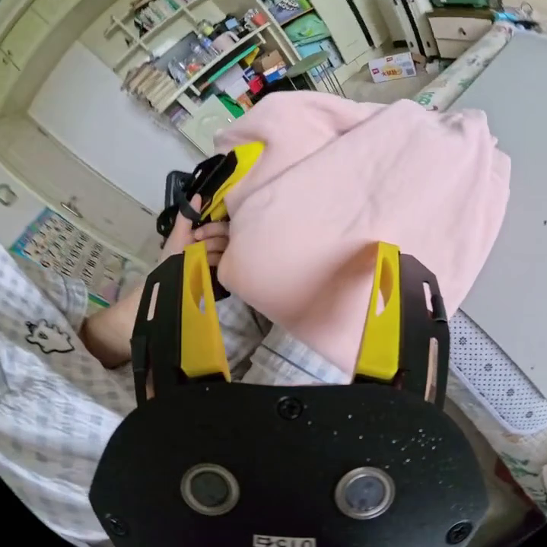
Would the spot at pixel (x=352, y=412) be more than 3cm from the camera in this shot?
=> Yes
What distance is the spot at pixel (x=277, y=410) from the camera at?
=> 4.9cm
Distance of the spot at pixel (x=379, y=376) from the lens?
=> 5.9cm
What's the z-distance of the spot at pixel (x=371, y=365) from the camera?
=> 6.1cm
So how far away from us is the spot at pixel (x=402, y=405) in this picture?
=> 4.5cm
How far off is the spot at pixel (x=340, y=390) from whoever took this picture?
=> 5.1cm
